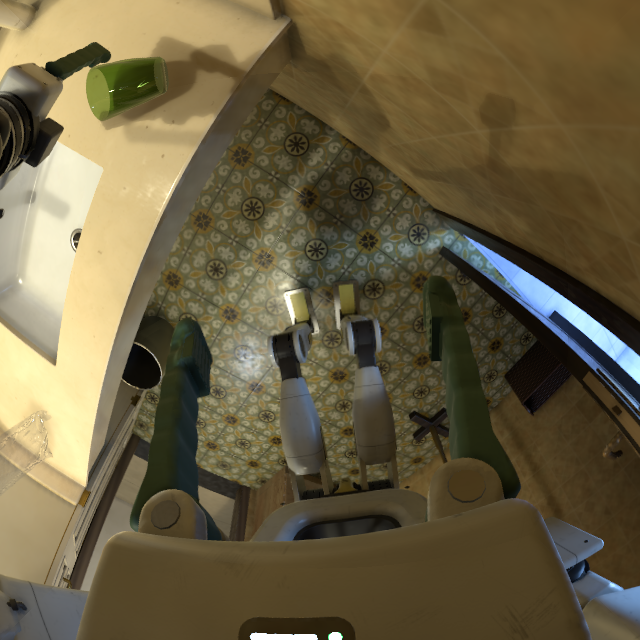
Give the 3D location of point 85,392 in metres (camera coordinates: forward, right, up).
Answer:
(0.570, -0.534, -0.165)

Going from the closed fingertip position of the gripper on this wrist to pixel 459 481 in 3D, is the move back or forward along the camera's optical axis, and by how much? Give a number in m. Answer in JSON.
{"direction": "back", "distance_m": 0.114}

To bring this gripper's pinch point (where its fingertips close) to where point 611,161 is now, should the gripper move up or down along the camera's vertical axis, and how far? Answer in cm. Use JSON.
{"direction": "up", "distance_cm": 12.6}

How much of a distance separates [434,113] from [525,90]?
0.207 meters

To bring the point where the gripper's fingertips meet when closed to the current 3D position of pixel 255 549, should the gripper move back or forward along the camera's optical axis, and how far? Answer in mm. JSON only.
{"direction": "back", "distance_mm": 128}

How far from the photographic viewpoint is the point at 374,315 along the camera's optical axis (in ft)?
4.548

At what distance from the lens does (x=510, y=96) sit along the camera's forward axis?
0.194 metres

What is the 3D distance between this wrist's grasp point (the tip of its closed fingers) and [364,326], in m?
0.660

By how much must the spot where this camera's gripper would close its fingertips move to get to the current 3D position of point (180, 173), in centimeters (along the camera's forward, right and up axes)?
(20.8, -19.3, 20.8)

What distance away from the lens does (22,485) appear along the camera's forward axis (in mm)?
613

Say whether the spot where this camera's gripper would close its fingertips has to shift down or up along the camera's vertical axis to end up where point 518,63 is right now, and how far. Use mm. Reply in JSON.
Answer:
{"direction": "up", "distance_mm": 190}

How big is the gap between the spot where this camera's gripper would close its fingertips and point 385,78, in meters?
0.383

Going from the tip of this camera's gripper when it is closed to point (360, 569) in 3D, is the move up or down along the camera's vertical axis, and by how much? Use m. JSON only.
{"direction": "down", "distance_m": 0.042}

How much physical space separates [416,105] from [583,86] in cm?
29.8

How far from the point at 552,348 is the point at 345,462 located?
5.216 ft

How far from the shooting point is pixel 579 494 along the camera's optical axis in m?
0.952

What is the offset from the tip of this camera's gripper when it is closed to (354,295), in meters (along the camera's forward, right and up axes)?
(1.135, 0.149, 0.103)

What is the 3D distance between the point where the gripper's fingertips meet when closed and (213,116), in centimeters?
35.5

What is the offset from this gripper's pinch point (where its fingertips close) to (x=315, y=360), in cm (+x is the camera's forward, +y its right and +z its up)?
(131.2, -1.7, -19.1)

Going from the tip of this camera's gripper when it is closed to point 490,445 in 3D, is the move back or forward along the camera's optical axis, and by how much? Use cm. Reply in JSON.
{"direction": "back", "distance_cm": 10.5}
